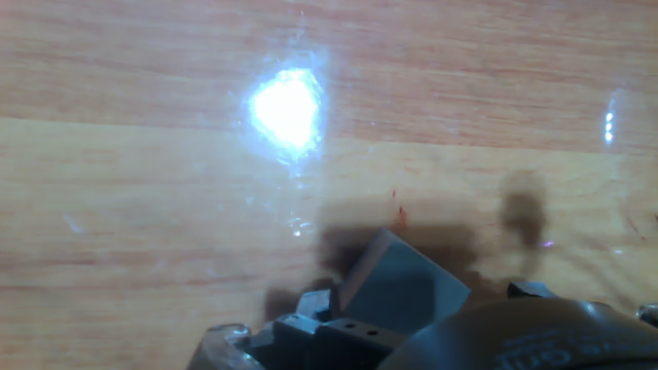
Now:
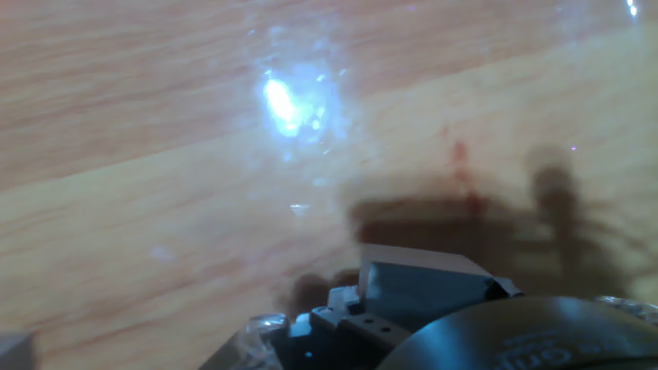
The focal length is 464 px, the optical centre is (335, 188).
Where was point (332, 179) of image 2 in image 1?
[275, 204]
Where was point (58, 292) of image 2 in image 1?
out of view
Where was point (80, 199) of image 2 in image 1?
[18, 145]
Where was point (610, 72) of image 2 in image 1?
[562, 188]
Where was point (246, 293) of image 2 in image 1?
[152, 289]
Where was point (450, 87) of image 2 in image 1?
[413, 154]
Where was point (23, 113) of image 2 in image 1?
out of view
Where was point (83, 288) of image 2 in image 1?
out of view
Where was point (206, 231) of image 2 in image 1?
[133, 216]
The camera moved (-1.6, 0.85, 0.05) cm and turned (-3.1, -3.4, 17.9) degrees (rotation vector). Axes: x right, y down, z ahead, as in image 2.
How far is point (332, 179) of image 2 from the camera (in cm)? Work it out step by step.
In image 1: (275, 204)
Lens distortion: small
Corrected for the turn = (275, 204) rotated by (3.1, 3.4, -17.9) degrees = (306, 193)
Disparity in x = 306 - 332 = -26 px
Pixels from centre = 306 - 335 = -29 px
Depth = (focal length * move right - pixels from centre * move ahead) / disparity = (464 * (-1.6) - (-29) * 0.05) / (-26) = (-742.4 - (-1.45)) / (-26) = -740.95 / (-26) = 28.5 cm
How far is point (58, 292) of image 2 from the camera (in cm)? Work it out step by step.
In image 1: out of view, so can't triangulate
Depth ~ 28.6 cm
